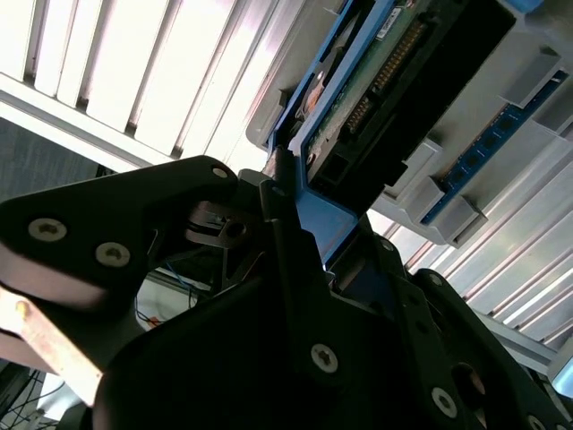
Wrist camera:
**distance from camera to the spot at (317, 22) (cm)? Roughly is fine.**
About 24 centimetres.

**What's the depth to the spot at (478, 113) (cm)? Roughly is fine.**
It's 26 centimetres away.

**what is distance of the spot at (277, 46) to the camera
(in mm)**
Maybe 249 millimetres.

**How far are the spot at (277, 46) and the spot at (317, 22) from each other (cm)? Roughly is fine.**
Somewhere around 3 centimetres.

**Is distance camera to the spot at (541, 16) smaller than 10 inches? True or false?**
true

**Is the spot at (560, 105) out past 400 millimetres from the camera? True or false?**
false

